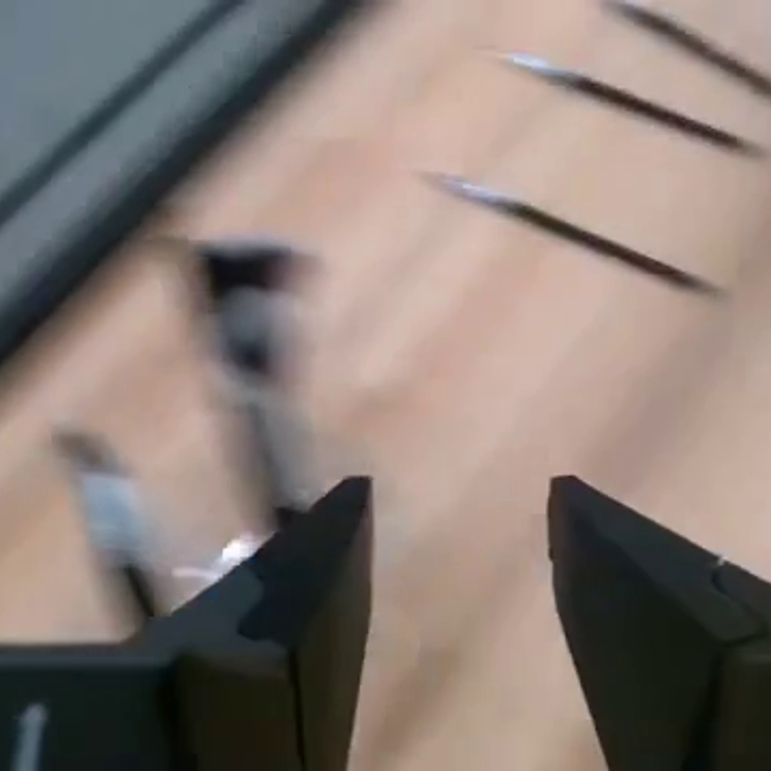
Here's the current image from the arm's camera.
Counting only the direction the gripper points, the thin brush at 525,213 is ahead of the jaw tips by 254 mm.
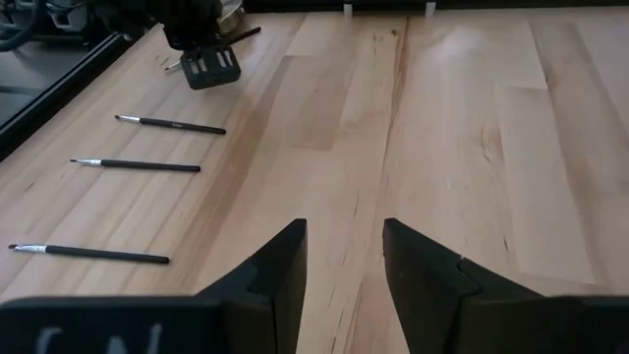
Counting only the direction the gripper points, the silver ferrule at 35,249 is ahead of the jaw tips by 120 mm.
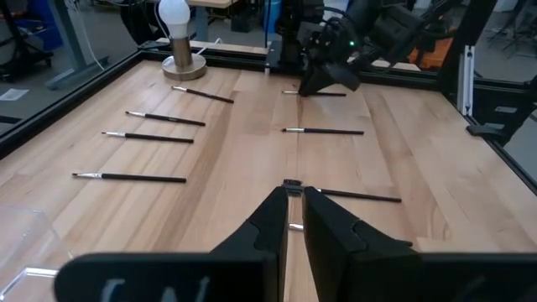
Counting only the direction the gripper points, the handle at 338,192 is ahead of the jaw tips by 215 mm.
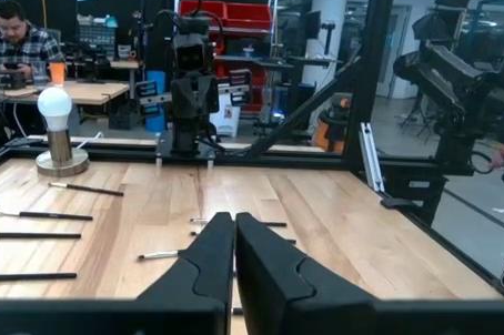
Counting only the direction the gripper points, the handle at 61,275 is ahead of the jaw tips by 227 mm.
